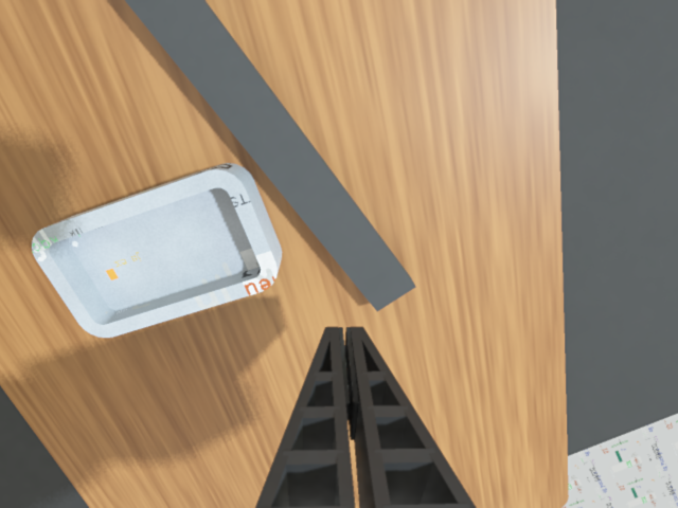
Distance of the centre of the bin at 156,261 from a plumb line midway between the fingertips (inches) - 2.9 inches
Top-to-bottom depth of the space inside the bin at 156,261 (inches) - 0.4 inches
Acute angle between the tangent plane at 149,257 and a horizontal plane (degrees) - 0°
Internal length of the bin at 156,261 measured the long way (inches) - 2.9 inches
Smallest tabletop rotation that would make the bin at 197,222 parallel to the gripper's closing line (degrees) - 19°
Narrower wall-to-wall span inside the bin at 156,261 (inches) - 1.5 inches
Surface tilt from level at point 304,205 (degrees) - 0°
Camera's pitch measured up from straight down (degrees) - 22°
